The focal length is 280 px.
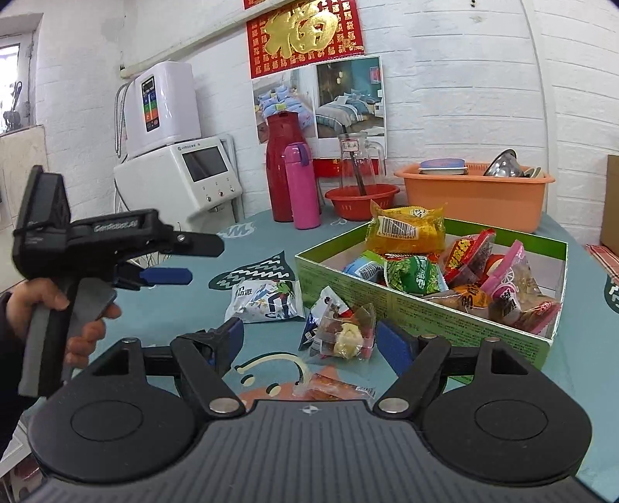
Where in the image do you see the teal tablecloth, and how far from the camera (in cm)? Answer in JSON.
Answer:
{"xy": [186, 321], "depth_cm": 34.4}

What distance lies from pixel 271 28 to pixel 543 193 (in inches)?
32.31

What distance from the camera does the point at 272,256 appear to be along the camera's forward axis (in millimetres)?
521

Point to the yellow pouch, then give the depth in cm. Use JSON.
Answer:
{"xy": [406, 228], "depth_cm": 31.7}

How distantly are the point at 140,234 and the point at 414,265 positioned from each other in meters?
0.226

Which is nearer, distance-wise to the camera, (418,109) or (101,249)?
(101,249)

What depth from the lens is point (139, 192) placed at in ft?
2.696

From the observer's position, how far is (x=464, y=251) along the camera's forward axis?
0.821ft

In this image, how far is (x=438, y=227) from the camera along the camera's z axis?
1.055ft

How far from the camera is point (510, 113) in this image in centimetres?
52.3

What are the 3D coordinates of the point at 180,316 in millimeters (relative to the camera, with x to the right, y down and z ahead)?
(-180, 90, 360)

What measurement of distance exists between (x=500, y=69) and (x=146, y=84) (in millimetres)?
999

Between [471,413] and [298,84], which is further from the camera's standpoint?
[298,84]

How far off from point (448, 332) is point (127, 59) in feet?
4.674

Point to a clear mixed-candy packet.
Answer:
[344,329]

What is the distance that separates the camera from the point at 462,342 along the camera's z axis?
0.607 feet

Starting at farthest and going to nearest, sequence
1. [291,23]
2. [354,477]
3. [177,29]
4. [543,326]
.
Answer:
[177,29] → [291,23] → [543,326] → [354,477]

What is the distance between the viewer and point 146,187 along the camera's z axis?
2.616 ft

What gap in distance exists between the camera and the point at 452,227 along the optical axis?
1.207 feet

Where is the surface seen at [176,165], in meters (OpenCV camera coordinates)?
(-0.376, -0.237, 0.714)

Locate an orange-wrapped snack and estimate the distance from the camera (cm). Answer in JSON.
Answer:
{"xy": [329, 387], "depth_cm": 19.9}
